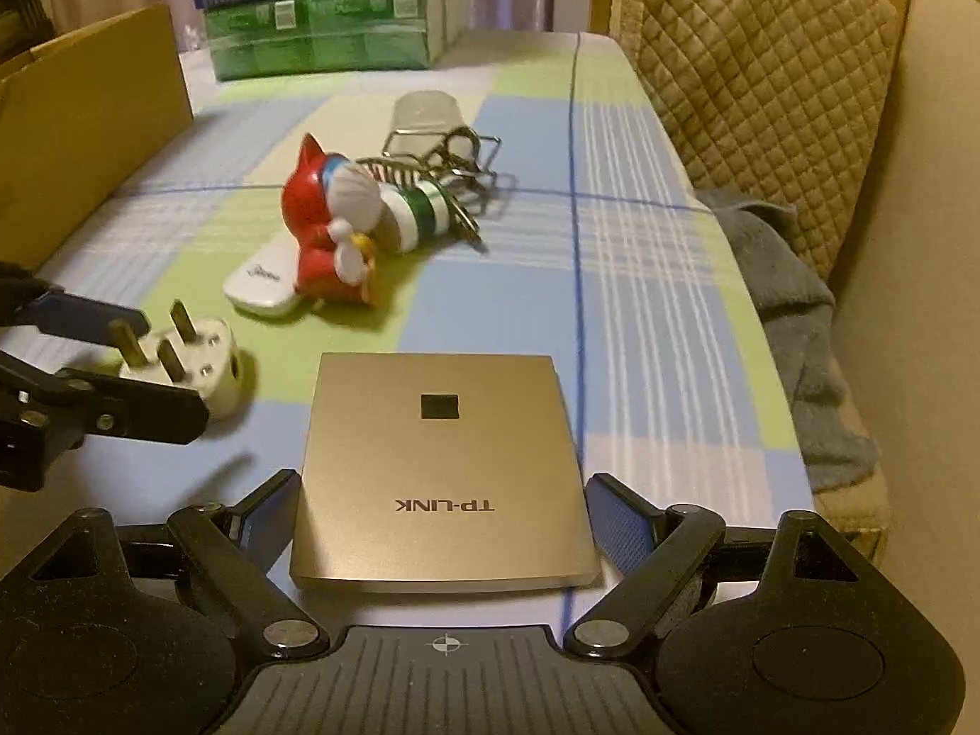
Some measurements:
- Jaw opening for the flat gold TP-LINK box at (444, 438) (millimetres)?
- 77 millimetres
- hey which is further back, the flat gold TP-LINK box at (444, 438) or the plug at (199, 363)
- the plug
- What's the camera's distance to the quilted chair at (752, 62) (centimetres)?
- 52.3 centimetres
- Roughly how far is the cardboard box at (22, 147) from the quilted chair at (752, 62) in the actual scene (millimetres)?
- 768 millimetres
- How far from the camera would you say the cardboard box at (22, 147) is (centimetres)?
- 24.9 centimetres
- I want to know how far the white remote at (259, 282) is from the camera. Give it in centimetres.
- 23.6 centimetres
